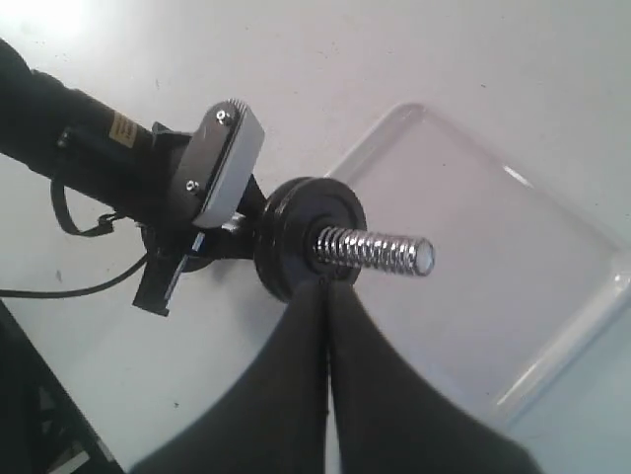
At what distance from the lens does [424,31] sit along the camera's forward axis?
0.511 meters

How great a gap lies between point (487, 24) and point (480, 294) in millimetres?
271

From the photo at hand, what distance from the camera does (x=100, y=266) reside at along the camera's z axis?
0.555 m

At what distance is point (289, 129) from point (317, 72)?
0.073 meters

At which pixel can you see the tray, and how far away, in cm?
[523,297], 40.8 cm

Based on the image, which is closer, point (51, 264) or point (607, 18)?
point (607, 18)

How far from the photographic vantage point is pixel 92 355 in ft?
1.714

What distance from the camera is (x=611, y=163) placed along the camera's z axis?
41.9 cm

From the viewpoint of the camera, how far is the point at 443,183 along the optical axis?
455 mm

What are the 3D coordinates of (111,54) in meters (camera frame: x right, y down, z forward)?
(-0.271, -0.216, 0.656)

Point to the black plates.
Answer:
(297,222)

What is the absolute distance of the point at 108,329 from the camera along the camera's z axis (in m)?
0.526

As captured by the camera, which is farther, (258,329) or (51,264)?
(51,264)

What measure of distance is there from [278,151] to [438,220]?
0.188 m

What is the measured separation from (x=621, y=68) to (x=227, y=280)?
42.0 centimetres

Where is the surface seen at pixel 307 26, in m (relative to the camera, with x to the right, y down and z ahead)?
(-0.008, -0.219, 0.564)

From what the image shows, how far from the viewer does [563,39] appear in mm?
463

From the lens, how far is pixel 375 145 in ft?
1.602

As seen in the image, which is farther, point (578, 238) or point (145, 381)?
point (145, 381)
